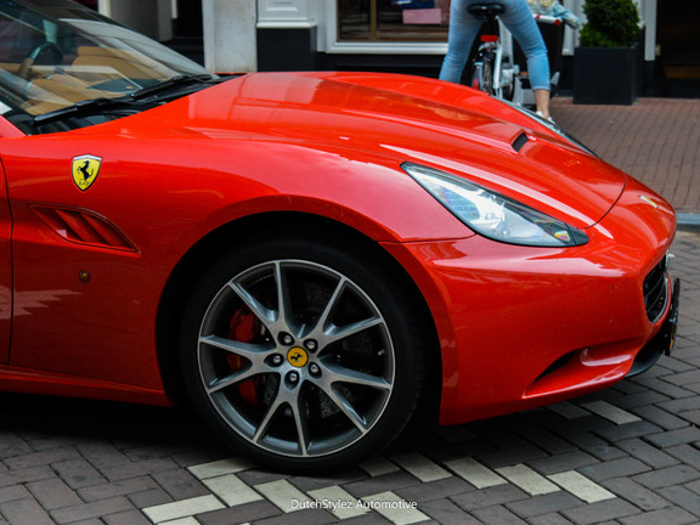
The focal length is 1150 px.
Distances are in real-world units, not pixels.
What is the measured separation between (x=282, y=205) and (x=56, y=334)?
0.86m

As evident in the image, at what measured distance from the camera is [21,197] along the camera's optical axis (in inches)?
139

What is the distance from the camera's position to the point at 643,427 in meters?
3.88

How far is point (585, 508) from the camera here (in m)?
3.27

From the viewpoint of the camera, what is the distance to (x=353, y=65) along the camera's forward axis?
13281mm

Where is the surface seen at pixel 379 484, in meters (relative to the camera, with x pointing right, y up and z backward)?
(0.09, -0.67, -3.45)

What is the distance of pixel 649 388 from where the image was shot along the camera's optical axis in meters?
4.25

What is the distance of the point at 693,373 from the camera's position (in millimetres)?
4422

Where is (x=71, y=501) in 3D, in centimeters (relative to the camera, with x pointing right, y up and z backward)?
(-82, -70, -338)

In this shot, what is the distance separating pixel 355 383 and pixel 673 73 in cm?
1150

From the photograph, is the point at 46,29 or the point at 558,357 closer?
the point at 558,357

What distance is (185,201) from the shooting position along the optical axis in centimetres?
339

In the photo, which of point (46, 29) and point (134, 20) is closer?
point (46, 29)

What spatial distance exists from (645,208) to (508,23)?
4746 millimetres

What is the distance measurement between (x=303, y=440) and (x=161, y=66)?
74.0 inches

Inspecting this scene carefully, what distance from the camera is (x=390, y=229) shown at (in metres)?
3.26

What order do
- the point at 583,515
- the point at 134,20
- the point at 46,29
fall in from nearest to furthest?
the point at 583,515 → the point at 46,29 → the point at 134,20

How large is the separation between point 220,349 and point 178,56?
190 centimetres

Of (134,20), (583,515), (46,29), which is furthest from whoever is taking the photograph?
(134,20)

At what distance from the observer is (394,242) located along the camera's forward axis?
325cm

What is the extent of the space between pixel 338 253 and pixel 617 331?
0.86m

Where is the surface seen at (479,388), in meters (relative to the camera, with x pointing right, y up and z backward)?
(0.38, -0.37, -3.33)

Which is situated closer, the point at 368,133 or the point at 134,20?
the point at 368,133
